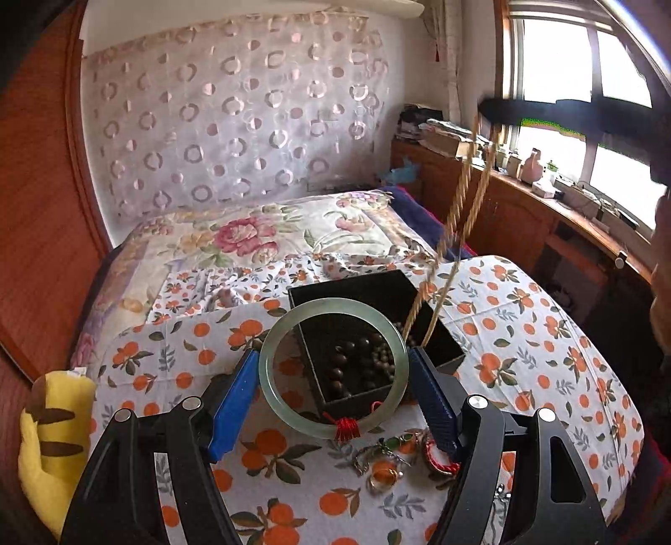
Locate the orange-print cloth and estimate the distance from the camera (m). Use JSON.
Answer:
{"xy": [524, 336], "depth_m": 0.275}

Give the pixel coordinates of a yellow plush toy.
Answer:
[55, 440]

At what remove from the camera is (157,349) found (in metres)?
0.249

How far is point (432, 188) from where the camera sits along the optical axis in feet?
5.531

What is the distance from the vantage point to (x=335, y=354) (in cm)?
24.3

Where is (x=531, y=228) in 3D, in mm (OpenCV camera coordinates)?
(1021, -298, 1033)

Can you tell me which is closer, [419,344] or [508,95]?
[508,95]

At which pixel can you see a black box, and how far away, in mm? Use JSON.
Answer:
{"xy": [361, 403], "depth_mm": 179}

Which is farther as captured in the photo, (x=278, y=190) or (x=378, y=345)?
(x=278, y=190)

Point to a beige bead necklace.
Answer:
[454,206]

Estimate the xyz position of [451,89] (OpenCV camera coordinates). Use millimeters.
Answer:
(912, -1535, 1424)

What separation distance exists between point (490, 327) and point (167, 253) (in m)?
1.050

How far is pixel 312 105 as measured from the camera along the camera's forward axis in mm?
1566

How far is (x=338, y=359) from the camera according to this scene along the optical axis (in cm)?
23.7

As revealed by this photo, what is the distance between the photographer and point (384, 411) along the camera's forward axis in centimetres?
10.6

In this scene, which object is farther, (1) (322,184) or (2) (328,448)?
(1) (322,184)

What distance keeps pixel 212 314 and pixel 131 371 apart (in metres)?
0.132

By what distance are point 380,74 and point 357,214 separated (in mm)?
1421

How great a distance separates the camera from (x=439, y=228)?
1.061 meters

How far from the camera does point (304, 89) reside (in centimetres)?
146.2

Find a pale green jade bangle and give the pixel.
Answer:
(331, 305)

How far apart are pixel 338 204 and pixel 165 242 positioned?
821 millimetres
